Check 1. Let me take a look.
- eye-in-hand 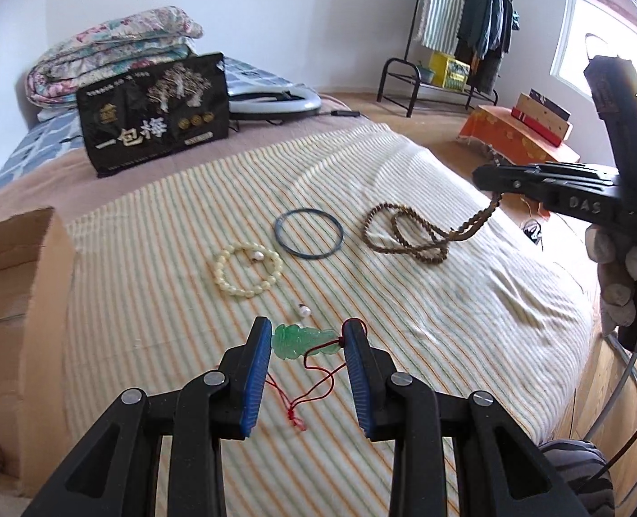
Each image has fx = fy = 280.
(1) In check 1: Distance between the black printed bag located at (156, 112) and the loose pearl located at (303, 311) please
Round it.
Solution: Straight line: 35 centimeters.
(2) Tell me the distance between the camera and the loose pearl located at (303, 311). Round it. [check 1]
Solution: Somewhere near 22 centimeters.
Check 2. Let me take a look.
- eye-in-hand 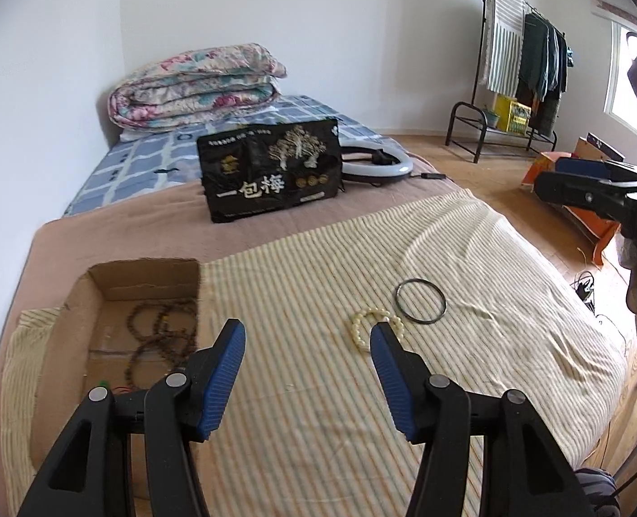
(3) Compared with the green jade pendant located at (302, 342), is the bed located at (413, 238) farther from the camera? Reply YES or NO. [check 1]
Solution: YES
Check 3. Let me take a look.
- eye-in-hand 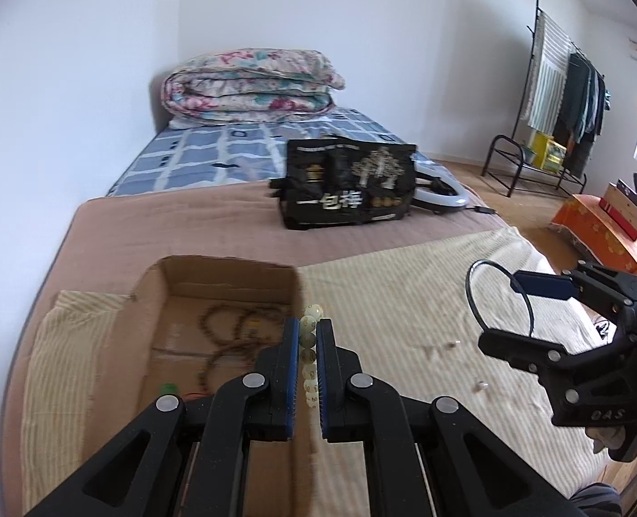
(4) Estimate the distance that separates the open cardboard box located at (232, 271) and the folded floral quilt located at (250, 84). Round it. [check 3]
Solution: Close to 95 centimeters.
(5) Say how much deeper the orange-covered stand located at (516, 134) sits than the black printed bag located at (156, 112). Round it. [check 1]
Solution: Close to 84 centimeters.
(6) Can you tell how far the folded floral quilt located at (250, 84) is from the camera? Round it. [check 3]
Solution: Estimated at 91 centimeters.
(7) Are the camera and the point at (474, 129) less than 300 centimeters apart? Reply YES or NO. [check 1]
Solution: YES
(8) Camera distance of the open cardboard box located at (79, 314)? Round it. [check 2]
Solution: Roughly 23 centimeters from the viewpoint.
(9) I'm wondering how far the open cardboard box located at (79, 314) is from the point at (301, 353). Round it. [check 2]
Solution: Best guess: 27 centimeters.
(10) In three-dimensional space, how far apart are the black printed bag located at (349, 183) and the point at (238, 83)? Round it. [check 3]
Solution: It's about 81 centimeters.
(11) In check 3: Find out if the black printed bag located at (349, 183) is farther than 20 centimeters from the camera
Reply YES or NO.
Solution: YES
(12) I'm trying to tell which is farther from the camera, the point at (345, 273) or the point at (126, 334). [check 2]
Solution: I think the point at (345, 273).
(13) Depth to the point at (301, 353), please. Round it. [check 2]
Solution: 27 centimeters, roughly.
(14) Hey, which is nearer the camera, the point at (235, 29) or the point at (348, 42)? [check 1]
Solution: The point at (235, 29) is closer to the camera.
